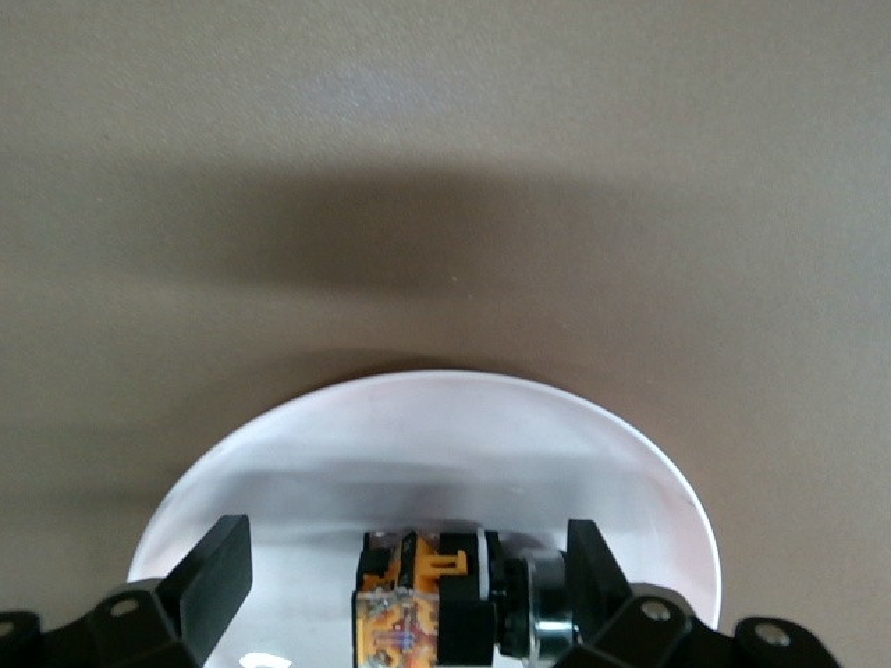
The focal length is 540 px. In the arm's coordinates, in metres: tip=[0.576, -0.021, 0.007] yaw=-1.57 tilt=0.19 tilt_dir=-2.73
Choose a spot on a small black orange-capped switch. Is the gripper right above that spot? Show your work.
Small black orange-capped switch: pixel (446, 613)
Going straight down, the gripper lands at: (412, 510)
Error right in the picture ≈ 0.008 m
Error up in the picture ≈ -0.014 m
Picture right, in the arm's axes = (cos(yaw), sin(yaw)) = (cos(-1.57), sin(-1.57)) = (0.001, -1.000)
Picture up, in the arm's axes = (-sin(yaw), cos(yaw)) = (1.000, 0.001)
Move = error right · picture right + error up · picture up = 0.008 · (0.001, -1.000) + (-0.014) · (1.000, 0.001) = (-0.014, -0.008) m
Goal = tip + move = (0.576, -0.021) + (-0.014, -0.008) = (0.562, -0.029) m
Distance to move = √((-0.014)² + (-0.008)²) = 0.016 m
Lined up (within 0.02 m)? 0.016 < 0.02, so yes
